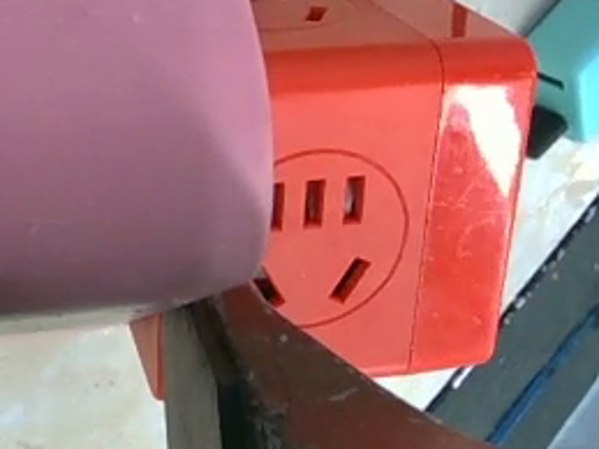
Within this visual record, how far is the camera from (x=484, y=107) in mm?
158

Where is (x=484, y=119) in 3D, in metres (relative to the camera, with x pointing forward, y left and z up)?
(0.159, -0.027, 0.016)

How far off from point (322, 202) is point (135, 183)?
6.6cm

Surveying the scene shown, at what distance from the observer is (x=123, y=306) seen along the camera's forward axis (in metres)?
0.10

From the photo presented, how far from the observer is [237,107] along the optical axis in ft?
0.31

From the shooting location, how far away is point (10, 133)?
0.285 feet

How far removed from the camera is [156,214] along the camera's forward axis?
3.66 inches

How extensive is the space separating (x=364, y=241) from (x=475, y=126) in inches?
0.94

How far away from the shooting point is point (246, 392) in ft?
0.28

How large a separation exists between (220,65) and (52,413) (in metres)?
0.18

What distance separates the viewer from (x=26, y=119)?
87 millimetres

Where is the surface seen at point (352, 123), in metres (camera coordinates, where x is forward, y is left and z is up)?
(0.151, -0.007, 0.015)

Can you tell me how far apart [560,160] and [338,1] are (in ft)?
0.93

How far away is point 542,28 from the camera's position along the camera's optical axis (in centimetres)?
36.4

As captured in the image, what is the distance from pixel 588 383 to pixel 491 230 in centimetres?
40.4

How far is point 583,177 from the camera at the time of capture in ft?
1.50

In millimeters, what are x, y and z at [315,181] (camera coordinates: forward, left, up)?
(155, -2, 7)
